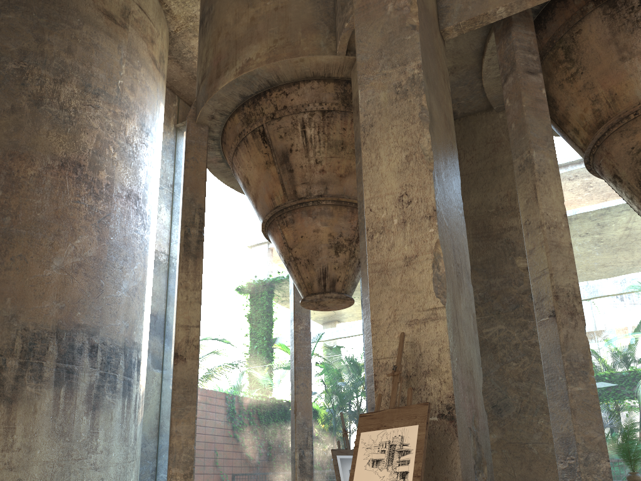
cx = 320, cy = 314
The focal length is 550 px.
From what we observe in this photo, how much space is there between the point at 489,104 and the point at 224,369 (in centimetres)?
3312

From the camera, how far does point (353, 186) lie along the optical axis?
7815 mm

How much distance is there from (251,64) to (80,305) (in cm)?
474

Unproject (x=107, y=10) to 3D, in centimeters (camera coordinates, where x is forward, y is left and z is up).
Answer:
(1079, 417, 596)

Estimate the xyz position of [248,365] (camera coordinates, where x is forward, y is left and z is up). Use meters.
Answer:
(44.16, 5.80, -4.05)

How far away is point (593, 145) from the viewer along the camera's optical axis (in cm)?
664

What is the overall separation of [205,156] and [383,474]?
20.2 feet

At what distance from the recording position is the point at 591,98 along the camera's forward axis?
6.39 metres

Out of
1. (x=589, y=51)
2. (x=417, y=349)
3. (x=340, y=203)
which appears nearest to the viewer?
(x=417, y=349)

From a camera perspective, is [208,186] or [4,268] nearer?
[4,268]

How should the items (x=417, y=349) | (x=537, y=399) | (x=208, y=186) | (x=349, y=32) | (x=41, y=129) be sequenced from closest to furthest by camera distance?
(x=417, y=349)
(x=349, y=32)
(x=537, y=399)
(x=41, y=129)
(x=208, y=186)

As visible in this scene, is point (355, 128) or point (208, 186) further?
point (208, 186)

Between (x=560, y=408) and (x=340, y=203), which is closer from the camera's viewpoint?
(x=560, y=408)

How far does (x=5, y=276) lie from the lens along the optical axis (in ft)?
27.7

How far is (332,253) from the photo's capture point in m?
7.89

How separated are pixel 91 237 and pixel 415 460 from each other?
312 inches

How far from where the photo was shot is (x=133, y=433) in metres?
9.93

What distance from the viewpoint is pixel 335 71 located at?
739cm

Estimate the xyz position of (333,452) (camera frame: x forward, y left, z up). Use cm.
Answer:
(805, -19, -201)

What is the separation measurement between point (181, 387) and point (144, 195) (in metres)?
5.37

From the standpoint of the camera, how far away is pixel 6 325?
27.2ft

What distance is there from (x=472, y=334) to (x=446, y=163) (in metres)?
1.61

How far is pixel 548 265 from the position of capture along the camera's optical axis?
5315mm
